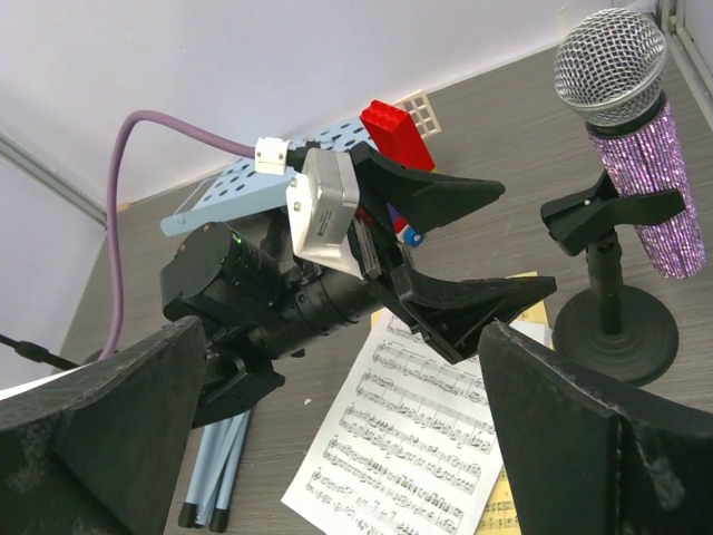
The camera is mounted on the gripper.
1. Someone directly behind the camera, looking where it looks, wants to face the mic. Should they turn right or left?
right
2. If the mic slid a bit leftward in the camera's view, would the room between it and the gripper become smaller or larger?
smaller
